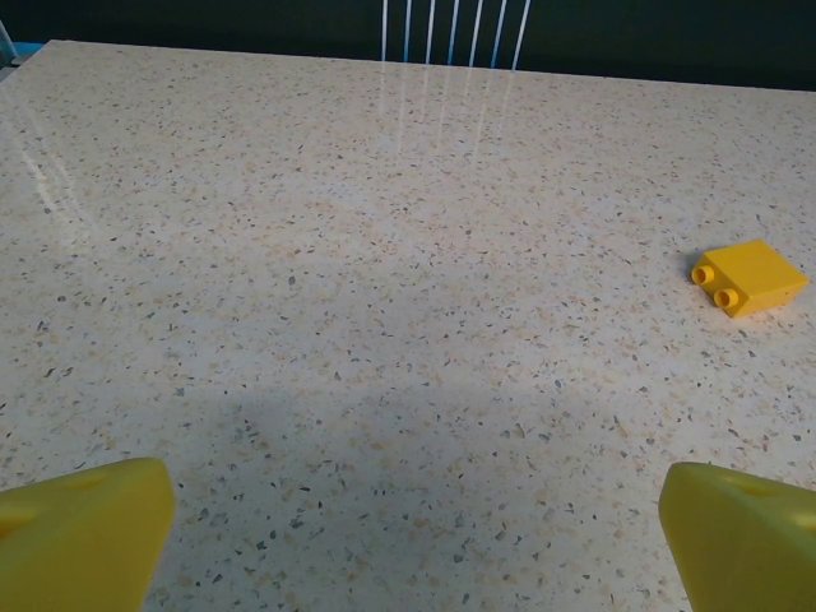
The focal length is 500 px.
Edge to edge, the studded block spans 0.04 meters.
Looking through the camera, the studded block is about 0.23 meters away.
